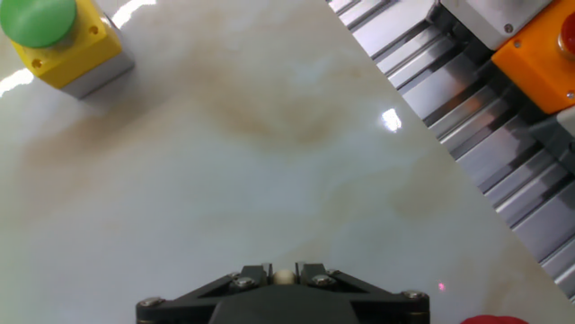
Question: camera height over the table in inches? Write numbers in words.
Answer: fifteen inches

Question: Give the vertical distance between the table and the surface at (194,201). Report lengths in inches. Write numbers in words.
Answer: zero inches

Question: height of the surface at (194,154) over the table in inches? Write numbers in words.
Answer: zero inches

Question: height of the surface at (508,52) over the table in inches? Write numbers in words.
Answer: two inches

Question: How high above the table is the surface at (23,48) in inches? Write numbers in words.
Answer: three inches

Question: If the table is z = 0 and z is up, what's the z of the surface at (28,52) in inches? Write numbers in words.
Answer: three inches

